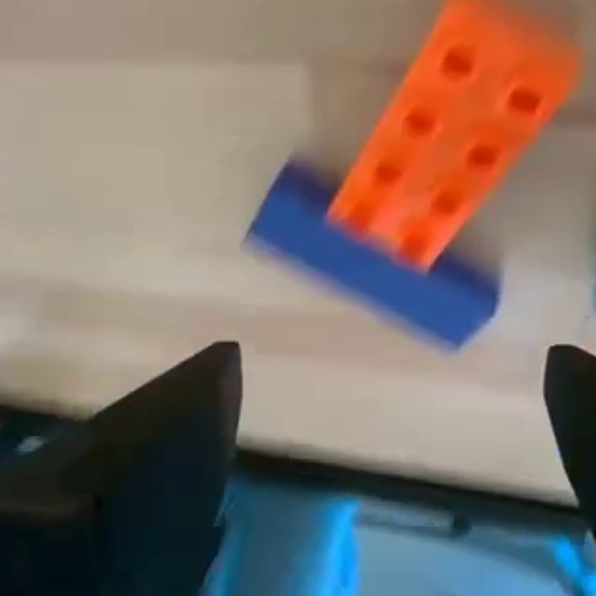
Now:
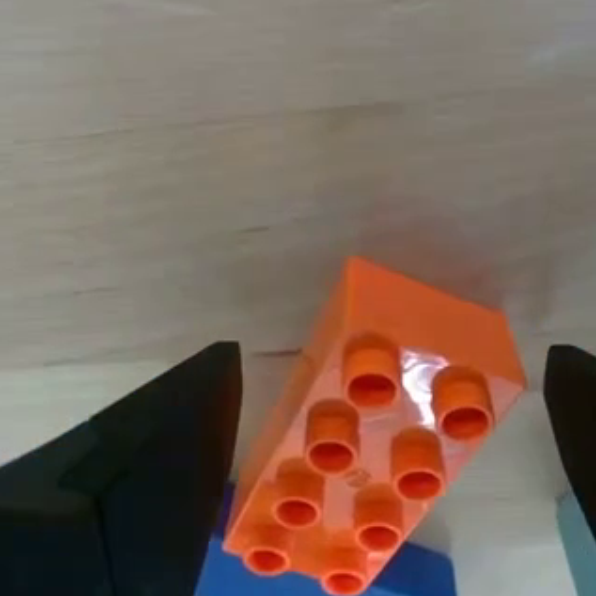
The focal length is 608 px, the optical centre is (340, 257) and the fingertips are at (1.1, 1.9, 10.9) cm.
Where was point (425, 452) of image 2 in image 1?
[491, 126]
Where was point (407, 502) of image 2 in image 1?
[472, 171]
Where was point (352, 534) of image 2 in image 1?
[427, 198]
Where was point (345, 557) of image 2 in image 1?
[419, 220]
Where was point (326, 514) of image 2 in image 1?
[408, 177]
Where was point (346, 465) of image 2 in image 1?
[431, 126]
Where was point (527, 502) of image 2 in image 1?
[569, 234]
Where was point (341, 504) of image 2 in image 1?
[422, 171]
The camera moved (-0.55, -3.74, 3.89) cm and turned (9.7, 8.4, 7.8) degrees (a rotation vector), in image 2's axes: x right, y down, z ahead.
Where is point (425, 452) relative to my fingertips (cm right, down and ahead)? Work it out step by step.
In image 1: (491, 126)
Lens distortion: small
With the camera's turn undone = (491, 126) rotated by (-9.7, -8.4, -7.8) degrees = (385, 220)
Shift in y = 220 - 452 = -232 px
Pixels from centre = 220 - 257 = -37 px
Depth = (focal length × move down - pixels from centre × move ahead) / shift = (608 × (-3.74) - (-37) × 3.89) / (-232) = (-2273.92 - (-143.93)) / (-232) = -2129.99 / (-232) = 9.2 cm
Right of the camera = (x - centre x) × depth / focal length = (425 - 340) × 9.2 / 608 = 1.3 cm
Down from the camera = (y - centre y) × depth / focal length = (452 - 257) × 9.2 / 608 = 3.0 cm
Offset = (right, down, depth) - fingertips = (1.3, 3.0, 9.2) - (1.1, 1.9, 10.9) = (0.2, 1.1, -1.7) cm
Would the fingertips close on that exact spot? yes
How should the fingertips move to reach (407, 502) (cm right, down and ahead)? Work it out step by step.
In image 1: (472, 171)
Lens distortion: small
With the camera's turn undone = (472, 171) rotated by (-9.7, -8.4, -7.8) degrees = (375, 264)
Shift in y = 264 - 502 = -238 px
Pixels from centre = 264 - 257 = 7 px
Depth = (focal length × move down - pixels from centre × move ahead) / shift = (608 × (-3.74) - 7 × 3.89) / (-238) = (-2273.92 - 27.23) / (-238) = -2301.15 / (-238) = 9.7 cm
Right of the camera = (x - centre x) × depth / focal length = (407 - 340) × 9.7 / 608 = 1.1 cm
Down from the camera = (y - centre y) × depth / focal length = (502 - 257) × 9.7 / 608 = 3.9 cm
Offset = (right, down, depth) - fingertips = (1.1, 3.9, 9.7) - (1.1, 1.9, 10.9) = (0.0, 2.0, -1.2) cm
Would the fingertips close on that exact spot? maybe
